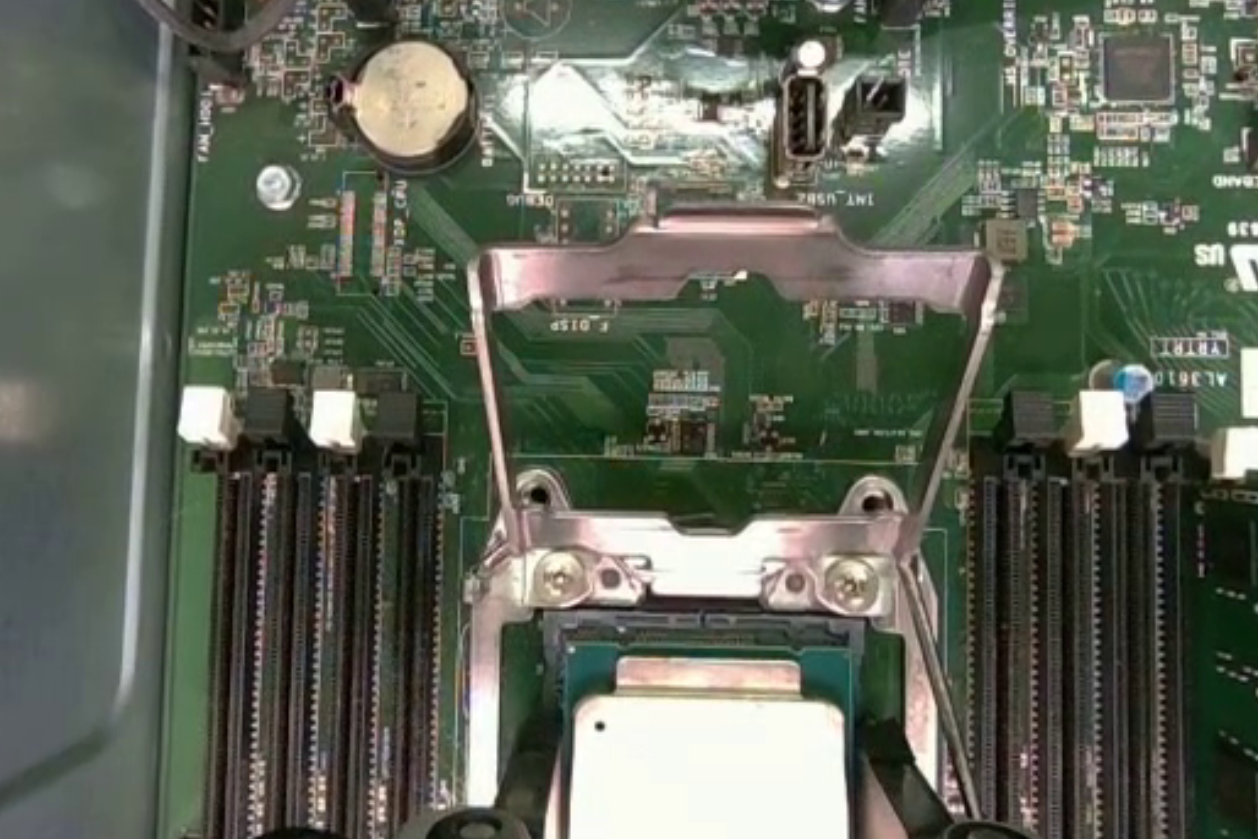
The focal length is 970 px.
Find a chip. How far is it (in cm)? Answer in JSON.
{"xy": [1139, 59], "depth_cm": 16.3}
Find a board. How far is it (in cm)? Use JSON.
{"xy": [1085, 108], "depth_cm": 16.3}
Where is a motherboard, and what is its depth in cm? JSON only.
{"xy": [1156, 138], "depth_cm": 16.2}
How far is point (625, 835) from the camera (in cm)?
14.6
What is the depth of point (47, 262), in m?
0.136
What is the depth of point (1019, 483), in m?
0.154
